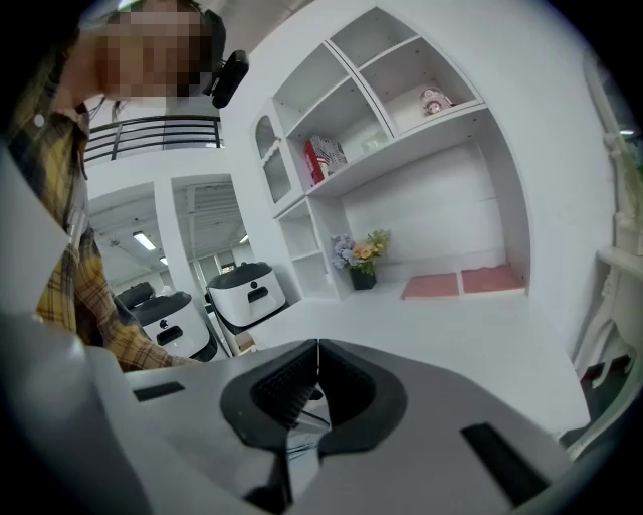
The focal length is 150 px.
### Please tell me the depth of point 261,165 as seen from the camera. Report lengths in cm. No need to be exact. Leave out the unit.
74

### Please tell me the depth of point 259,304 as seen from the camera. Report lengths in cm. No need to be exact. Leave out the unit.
103

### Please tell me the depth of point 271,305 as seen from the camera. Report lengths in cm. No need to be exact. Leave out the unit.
108

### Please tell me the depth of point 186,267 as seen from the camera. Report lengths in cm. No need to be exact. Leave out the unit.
127

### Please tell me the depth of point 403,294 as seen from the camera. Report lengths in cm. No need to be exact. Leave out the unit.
52

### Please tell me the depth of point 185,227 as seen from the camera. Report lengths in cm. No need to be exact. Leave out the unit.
263

